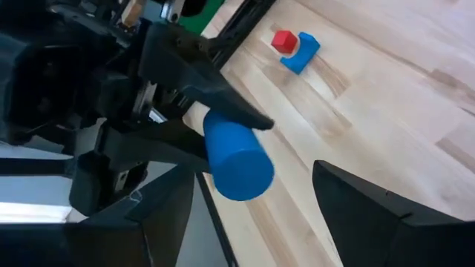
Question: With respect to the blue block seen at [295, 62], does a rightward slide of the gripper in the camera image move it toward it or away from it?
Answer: toward it

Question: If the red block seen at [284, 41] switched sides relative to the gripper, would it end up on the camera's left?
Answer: yes

